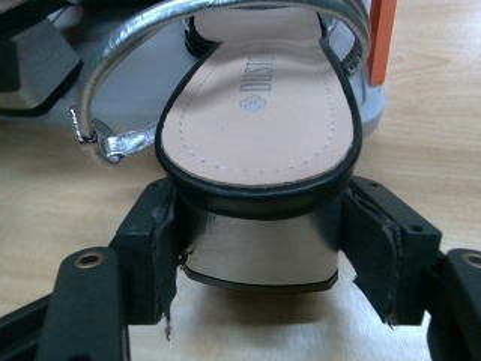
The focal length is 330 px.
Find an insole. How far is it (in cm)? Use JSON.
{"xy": [257, 131], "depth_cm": 7.5}
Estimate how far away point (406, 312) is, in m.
0.070
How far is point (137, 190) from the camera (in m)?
0.159
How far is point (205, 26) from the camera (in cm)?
18.5
